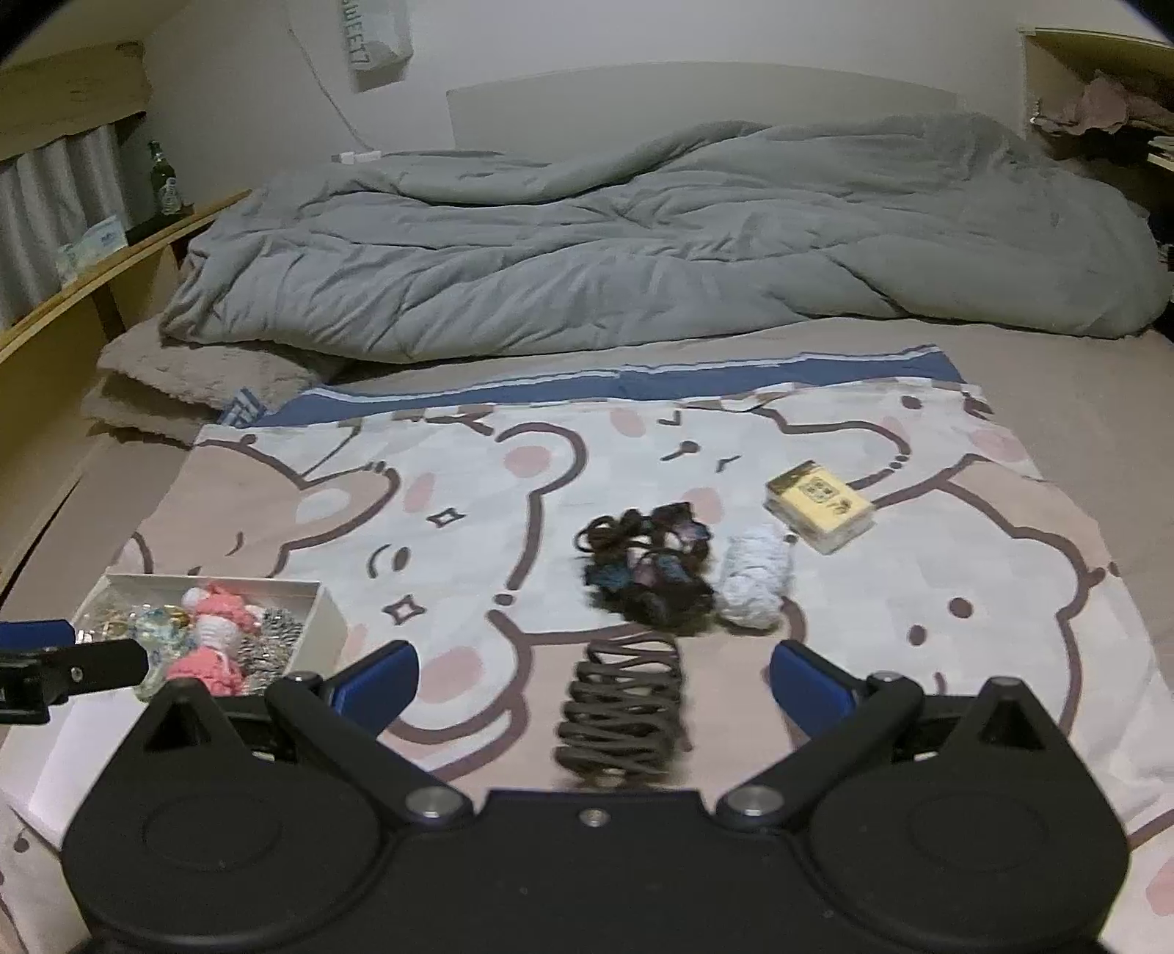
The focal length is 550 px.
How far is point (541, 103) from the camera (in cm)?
90.2
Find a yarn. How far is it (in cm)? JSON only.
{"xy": [756, 568], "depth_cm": 33.4}
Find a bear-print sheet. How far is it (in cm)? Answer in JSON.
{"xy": [438, 525], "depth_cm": 45.0}
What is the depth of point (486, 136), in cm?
95.4
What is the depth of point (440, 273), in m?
0.686
